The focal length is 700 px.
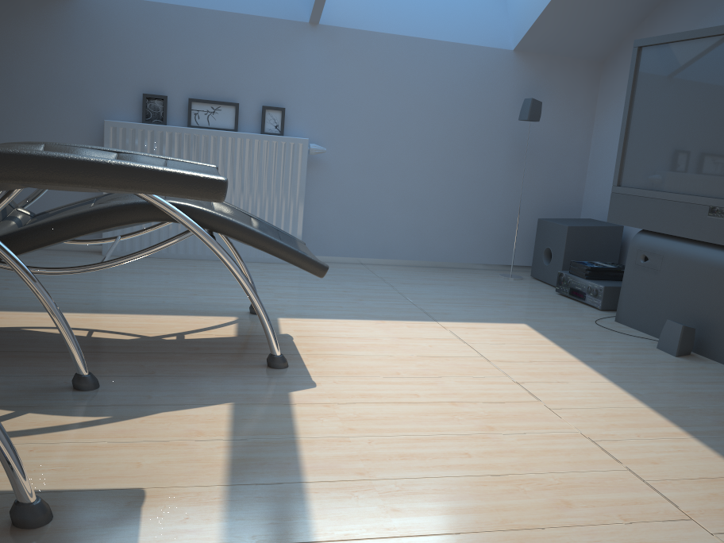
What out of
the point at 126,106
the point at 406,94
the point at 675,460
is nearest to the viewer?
the point at 675,460

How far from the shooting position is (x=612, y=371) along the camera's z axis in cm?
275

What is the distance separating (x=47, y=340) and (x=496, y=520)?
176 cm

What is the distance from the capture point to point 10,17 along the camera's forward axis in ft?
13.2

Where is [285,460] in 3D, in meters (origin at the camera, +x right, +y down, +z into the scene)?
(-0.19, 0.47, 1.74)

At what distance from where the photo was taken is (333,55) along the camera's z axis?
447 cm

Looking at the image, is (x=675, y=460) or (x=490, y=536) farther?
(x=675, y=460)

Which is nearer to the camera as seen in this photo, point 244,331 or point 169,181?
point 169,181

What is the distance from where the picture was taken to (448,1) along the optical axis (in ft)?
15.6

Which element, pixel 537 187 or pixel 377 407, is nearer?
pixel 377 407

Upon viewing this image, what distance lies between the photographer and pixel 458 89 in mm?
4701

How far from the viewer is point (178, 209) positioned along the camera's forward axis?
2291 mm

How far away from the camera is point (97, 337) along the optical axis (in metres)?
2.62

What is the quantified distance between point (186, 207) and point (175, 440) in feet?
2.74

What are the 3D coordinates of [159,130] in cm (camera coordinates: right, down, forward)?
(-119, -83, 420)

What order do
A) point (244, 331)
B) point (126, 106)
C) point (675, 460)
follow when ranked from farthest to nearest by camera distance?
point (126, 106) → point (244, 331) → point (675, 460)

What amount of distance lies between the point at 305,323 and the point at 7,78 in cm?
243

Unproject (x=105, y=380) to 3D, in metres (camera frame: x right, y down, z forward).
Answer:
(-0.79, 0.34, 2.19)

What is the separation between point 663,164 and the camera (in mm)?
3439

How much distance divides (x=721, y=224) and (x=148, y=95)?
3.18m

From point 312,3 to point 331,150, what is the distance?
35.1 inches

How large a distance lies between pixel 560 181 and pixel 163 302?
3.02 metres

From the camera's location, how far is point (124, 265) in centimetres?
402
